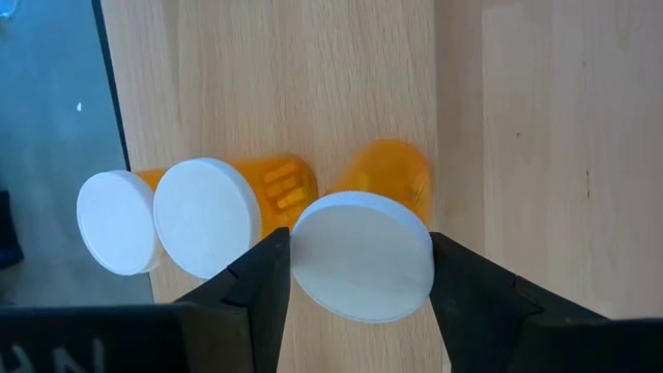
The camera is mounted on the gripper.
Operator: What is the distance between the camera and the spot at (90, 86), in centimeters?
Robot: I'd say 138.6 cm.
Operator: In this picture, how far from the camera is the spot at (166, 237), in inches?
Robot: 5.2 in from the camera.
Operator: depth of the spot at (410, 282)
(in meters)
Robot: It's roughly 0.102 m from the lens.
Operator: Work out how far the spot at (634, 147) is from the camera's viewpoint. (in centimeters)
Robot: It's 24.1 cm away.
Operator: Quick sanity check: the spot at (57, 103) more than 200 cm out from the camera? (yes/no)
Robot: No.
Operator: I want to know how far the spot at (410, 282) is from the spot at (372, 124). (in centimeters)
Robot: Roughly 8.4 cm.
